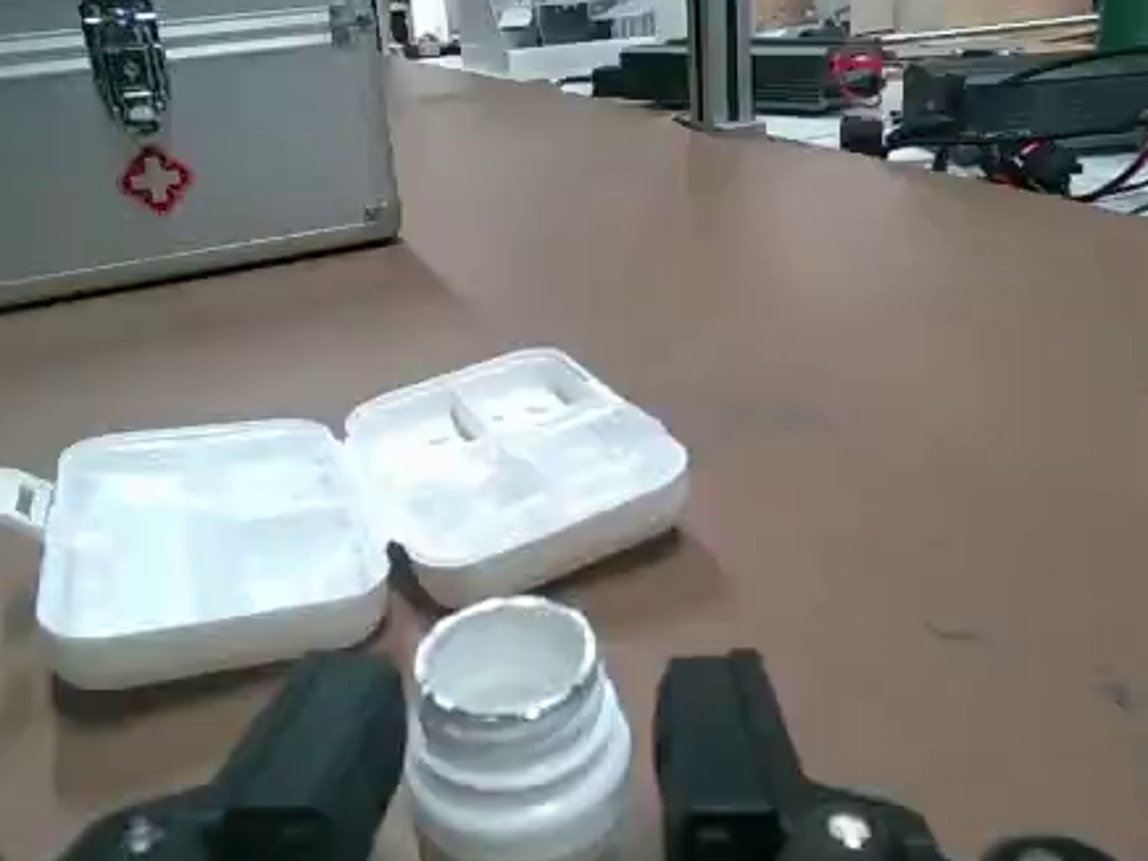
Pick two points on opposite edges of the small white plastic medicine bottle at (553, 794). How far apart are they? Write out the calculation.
Actual span ≈ 3.0 cm
Edge pixels: (415, 801), (631, 791)
Span in pixels = sqrt((631 - 415)^2 + (801 - 791)^2) = 216 px
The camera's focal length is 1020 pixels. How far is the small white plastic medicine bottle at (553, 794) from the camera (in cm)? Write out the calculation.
Distance from the camera = focal length * actual span / span in pixels = 1020 * 3.0 / 216 = 14.2 cm
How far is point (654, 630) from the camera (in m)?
0.234
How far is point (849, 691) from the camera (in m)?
0.210
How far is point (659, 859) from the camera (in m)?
0.174
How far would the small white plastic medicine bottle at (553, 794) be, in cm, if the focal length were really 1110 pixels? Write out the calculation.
Distance from the camera = focal length * actual span / span in pixels = 1110 * 3.0 / 216 = 15.4 cm
